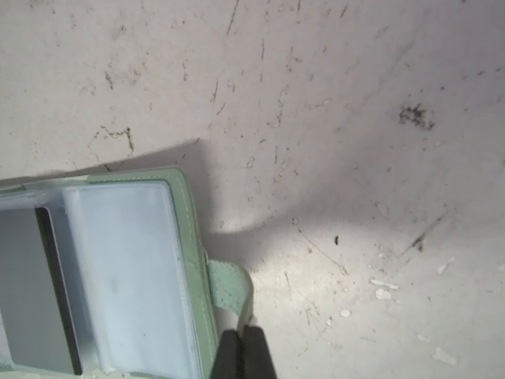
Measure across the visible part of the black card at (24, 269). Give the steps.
Actual size ≈ 8.5 cm
Edges: (12, 209), (45, 369)
Size in pixels = √((45 - 12)² + (369 - 209)²) = 163 px
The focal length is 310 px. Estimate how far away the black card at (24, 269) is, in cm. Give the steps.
Distance = focal length · actual size / size in pixels = 310 · 8.5 / 163 = 16.2 cm
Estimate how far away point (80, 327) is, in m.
0.162
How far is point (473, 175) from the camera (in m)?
0.120
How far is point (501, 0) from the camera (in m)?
0.108
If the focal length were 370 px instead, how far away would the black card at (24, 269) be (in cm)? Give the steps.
Distance = focal length · actual size / size in pixels = 370 · 8.5 / 163 = 19.3 cm
